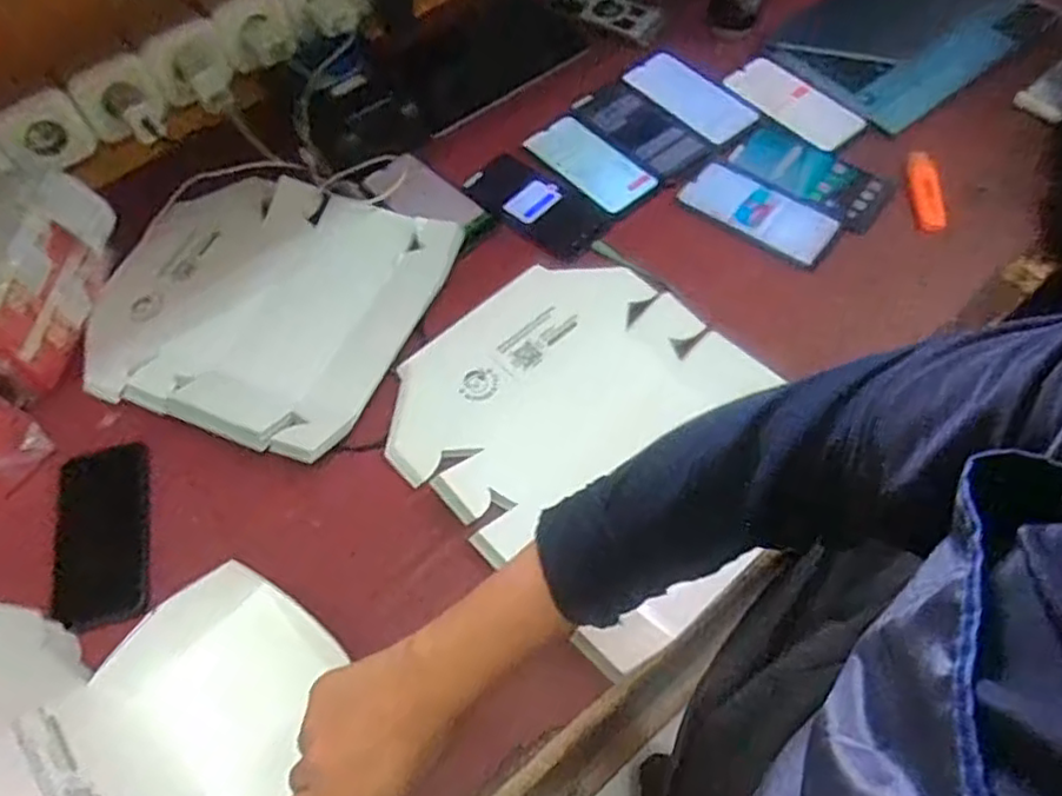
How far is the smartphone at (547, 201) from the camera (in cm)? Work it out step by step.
Edge pixels: (481, 168), (593, 243)
Actual size across the view ≈ 14.7 cm
Apparent size = √((593 - 481)² + (243 - 168)²) = 135 px
Focal length ≈ 740 px
Distance = focal length · actual size / apparent size = 740 · 14.7 / 135 = 80.6 cm
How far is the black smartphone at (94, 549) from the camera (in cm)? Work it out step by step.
Edge pixels: (101, 449), (99, 627)
Actual size across the view ≈ 15.4 cm
Apparent size = √((101 - 99)² + (627 - 449)²) = 178 px
Distance = focal length · actual size / apparent size = 740 · 15.4 / 178 = 64.0 cm
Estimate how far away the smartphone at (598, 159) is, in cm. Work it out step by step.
Edge pixels: (542, 129), (637, 202)
Actual size across the view ≈ 13.4 cm
Apparent size = √((637 - 542)² + (202 - 129)²) = 120 px
Distance = focal length · actual size / apparent size = 740 · 13.4 / 120 = 82.6 cm
